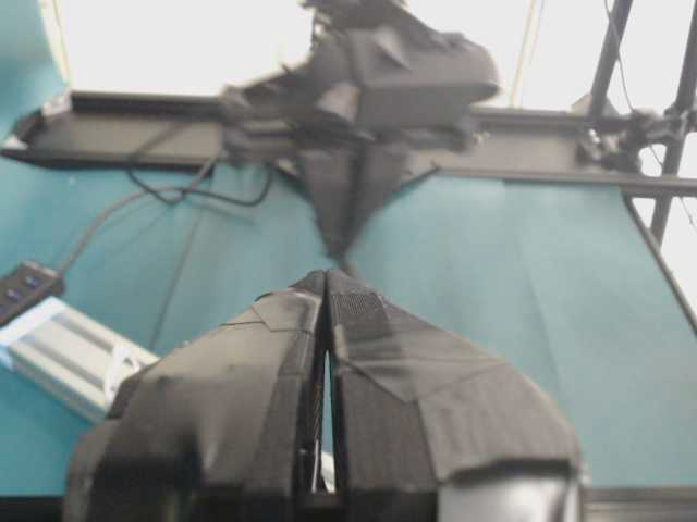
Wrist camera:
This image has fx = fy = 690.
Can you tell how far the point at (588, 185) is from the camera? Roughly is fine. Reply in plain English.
The point at (588, 185) is at a depth of 79 centimetres.
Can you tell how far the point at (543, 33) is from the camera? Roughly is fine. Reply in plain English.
The point at (543, 33) is at a depth of 129 centimetres.
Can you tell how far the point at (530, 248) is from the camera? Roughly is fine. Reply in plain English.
The point at (530, 248) is at a depth of 69 centimetres.
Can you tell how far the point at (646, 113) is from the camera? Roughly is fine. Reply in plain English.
The point at (646, 113) is at a depth of 82 centimetres.
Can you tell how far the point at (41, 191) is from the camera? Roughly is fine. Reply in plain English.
The point at (41, 191) is at a depth of 75 centimetres.
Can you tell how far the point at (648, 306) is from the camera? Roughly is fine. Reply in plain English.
The point at (648, 306) is at a depth of 63 centimetres.
